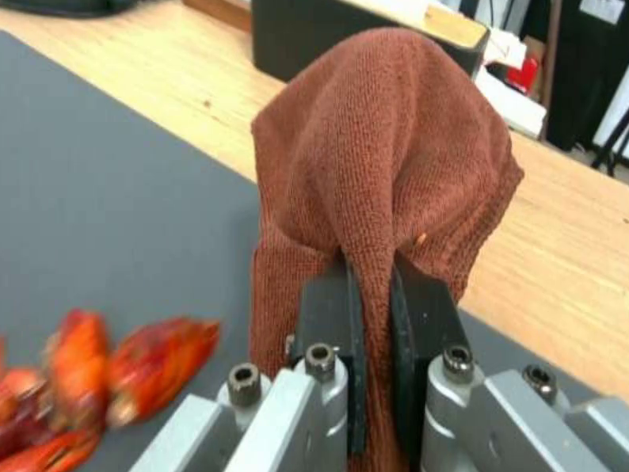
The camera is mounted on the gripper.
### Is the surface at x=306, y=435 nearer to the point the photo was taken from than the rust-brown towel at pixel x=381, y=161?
yes

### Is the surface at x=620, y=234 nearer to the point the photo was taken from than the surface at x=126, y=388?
no

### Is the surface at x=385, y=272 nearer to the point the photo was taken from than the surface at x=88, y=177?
yes

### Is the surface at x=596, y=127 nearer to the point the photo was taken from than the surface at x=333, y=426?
no

